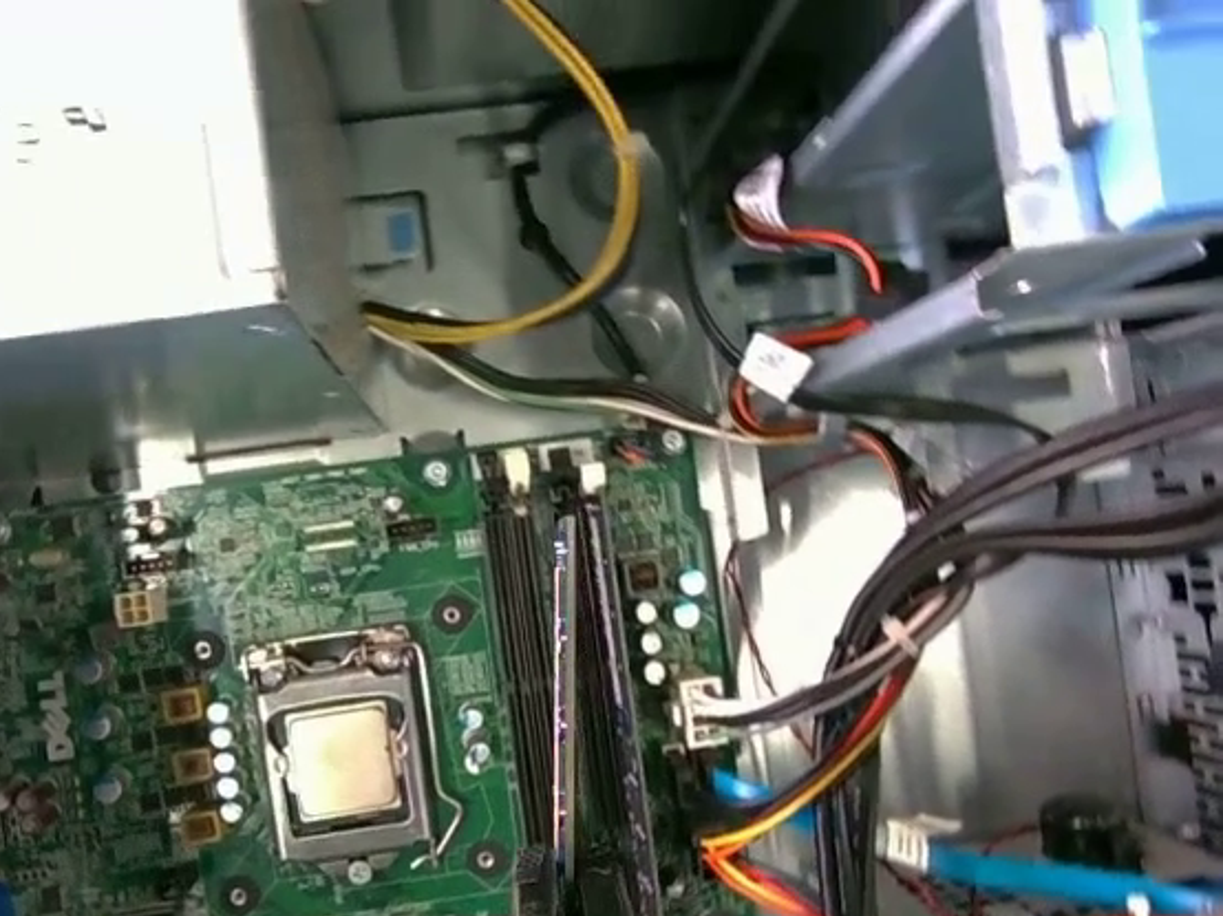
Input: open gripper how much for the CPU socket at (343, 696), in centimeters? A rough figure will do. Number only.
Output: 5
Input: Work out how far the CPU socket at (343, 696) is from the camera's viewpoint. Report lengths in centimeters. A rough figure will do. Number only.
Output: 26
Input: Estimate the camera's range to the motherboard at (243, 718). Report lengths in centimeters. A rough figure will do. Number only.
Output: 26
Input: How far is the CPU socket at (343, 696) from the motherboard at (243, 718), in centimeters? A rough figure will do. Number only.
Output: 3
